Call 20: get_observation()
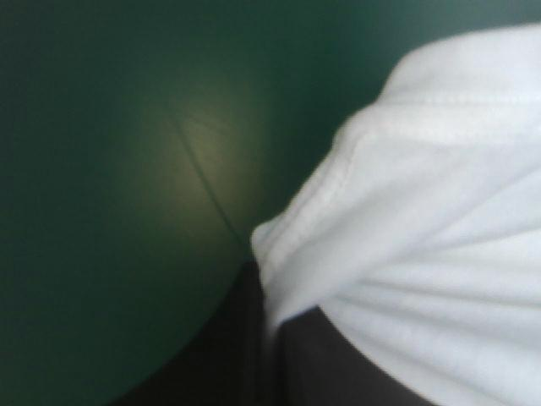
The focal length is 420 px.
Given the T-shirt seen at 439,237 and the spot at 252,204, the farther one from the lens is the spot at 252,204.
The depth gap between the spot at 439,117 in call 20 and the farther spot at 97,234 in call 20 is 0.048 meters.
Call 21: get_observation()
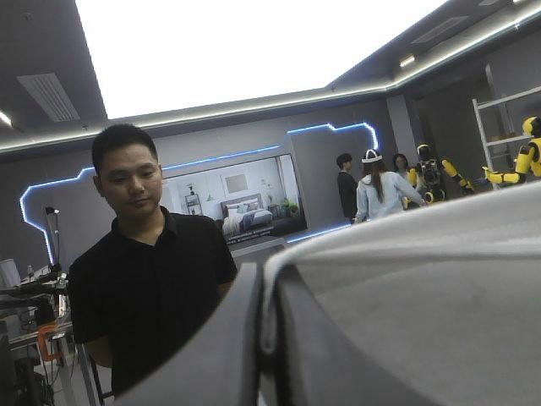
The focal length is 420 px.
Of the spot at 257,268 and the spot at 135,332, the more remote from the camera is the spot at 135,332.
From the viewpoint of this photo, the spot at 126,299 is 1.162 meters away.
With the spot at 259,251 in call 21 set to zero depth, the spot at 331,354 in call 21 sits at -5.338 meters.
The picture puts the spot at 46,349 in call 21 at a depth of 2.188 meters.
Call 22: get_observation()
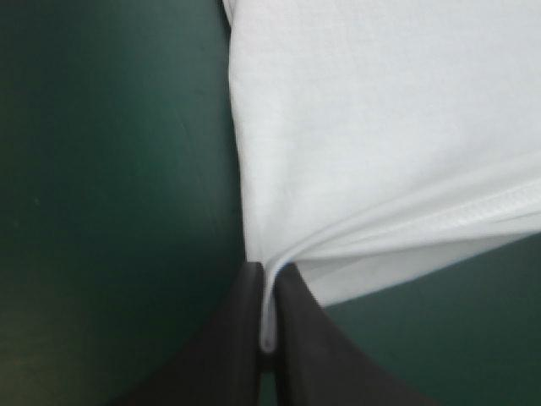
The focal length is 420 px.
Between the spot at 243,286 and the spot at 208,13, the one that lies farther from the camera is the spot at 208,13.
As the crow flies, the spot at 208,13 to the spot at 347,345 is 0.174 meters.
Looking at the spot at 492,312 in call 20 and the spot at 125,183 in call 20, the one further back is the spot at 125,183 in call 20.
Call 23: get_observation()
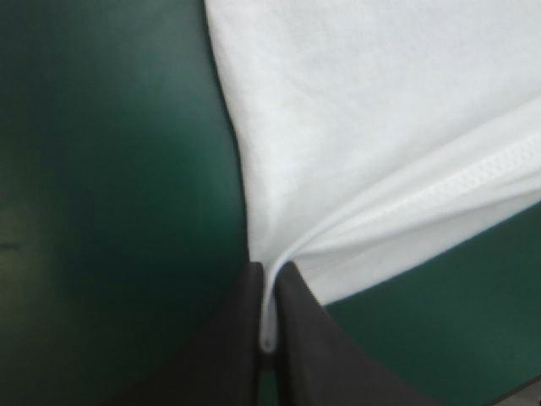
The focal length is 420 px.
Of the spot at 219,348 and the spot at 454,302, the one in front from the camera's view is the spot at 219,348.
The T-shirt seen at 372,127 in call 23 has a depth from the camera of 0.143 meters.
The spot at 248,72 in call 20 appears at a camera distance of 0.172 meters.
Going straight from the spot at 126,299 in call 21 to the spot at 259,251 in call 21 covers 4.298 meters.
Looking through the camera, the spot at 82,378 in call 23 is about 0.132 meters away.
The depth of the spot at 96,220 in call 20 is 0.199 meters.
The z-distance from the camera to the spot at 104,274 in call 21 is 1.169 meters.
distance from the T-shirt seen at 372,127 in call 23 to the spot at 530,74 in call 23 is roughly 0.064 meters
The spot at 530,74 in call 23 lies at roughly 0.153 meters from the camera.
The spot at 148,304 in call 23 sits 0.134 meters from the camera.
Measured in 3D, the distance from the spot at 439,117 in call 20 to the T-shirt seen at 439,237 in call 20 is 0.043 meters.
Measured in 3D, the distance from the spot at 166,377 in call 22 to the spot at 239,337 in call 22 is 0.017 meters.
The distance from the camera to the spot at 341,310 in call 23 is 0.149 meters.
